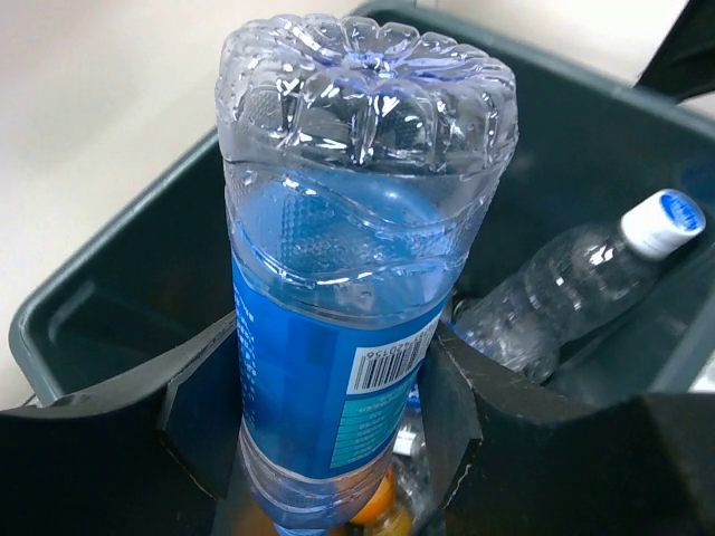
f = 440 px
1. To center the gripper on the bin @ (124, 269), go left or right? Use a full sentence.
Compared with the jaws, the bin @ (124, 269) is off to the left.
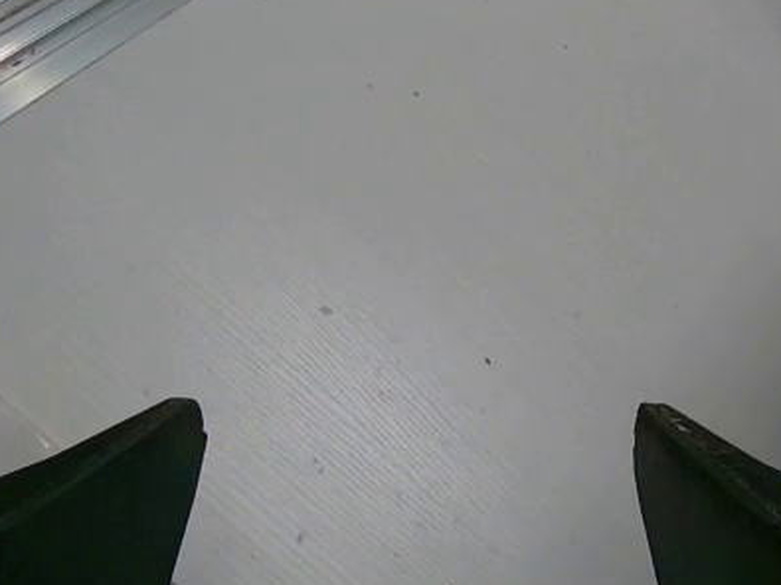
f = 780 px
2. To center the gripper on the metal rail @ (62, 18), go left or right? Use a full sentence.
Compared with the jaws, the metal rail @ (62, 18) is off to the left.
